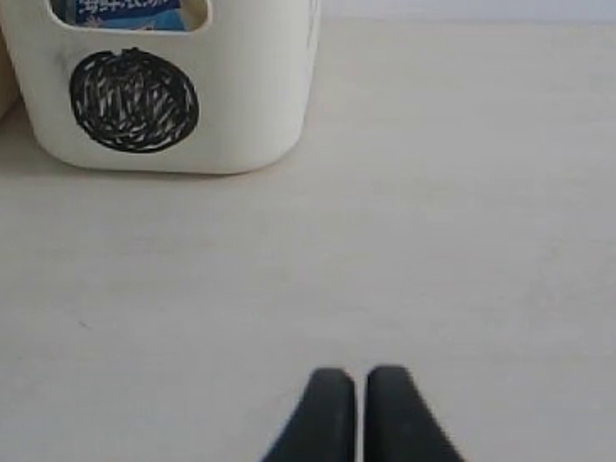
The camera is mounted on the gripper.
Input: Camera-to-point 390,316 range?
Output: 15.3 inches.
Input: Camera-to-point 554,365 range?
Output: 14.2 inches.
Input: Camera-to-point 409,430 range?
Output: 3.8 inches.
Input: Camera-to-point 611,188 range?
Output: 18.5 inches.
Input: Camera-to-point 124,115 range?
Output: 18.0 inches.
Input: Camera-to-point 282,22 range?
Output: 17.3 inches.
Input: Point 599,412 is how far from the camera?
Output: 13.4 inches.
